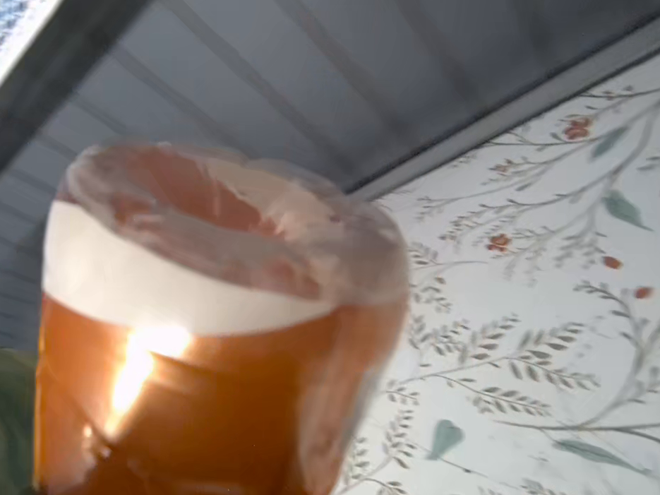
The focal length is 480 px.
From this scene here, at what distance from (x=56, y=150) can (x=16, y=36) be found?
0.816ft

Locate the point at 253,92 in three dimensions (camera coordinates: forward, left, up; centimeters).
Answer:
(40.0, 6.6, 12.2)

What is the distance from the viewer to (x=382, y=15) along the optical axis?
376mm

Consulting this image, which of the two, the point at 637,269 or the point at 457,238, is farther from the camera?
the point at 457,238

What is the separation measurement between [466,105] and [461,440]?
0.263m

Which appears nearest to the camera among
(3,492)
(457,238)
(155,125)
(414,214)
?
(3,492)

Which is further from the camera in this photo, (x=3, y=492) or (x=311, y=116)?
(x=311, y=116)

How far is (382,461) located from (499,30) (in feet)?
1.048

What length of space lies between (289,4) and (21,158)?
0.270 m

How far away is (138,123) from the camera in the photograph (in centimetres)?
39.2

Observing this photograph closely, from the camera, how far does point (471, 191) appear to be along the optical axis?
1.468 ft

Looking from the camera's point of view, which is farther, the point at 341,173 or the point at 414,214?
the point at 341,173

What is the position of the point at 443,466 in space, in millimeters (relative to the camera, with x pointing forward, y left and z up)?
(381, -72, -145)

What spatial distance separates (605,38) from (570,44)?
0.92 inches

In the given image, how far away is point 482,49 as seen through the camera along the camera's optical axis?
1.410 feet

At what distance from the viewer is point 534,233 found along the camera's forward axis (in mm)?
412

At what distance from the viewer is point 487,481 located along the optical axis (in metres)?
0.366

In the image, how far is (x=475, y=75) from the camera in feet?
1.481

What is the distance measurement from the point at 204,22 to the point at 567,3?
261 millimetres

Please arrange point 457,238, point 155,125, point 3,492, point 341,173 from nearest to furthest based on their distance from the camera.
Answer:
1. point 3,492
2. point 155,125
3. point 457,238
4. point 341,173

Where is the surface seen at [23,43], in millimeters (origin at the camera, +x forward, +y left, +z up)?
(174, 129, 83)

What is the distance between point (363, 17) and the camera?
1.222 feet

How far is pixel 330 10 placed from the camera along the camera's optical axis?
0.360m
